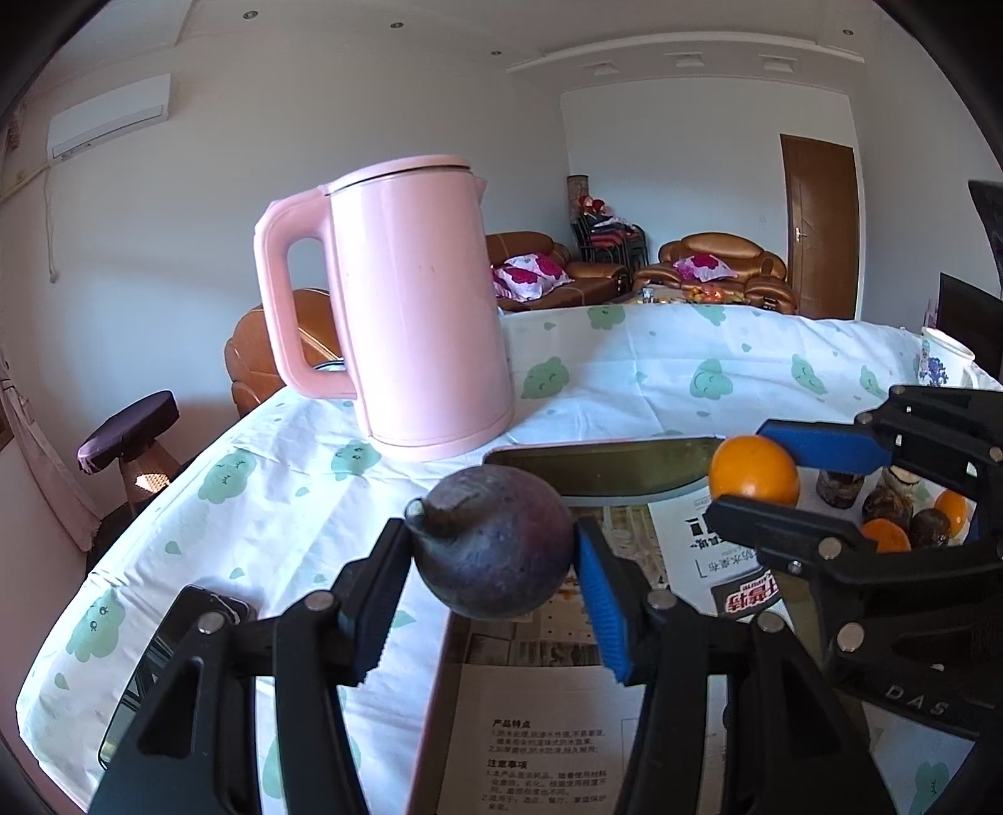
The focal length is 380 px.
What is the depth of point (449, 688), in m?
0.118
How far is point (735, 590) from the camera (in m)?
0.153
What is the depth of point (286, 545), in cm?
22.7
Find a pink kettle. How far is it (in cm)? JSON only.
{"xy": [414, 301], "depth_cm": 25.8}
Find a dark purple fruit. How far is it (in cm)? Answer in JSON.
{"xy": [496, 543], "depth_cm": 9.8}
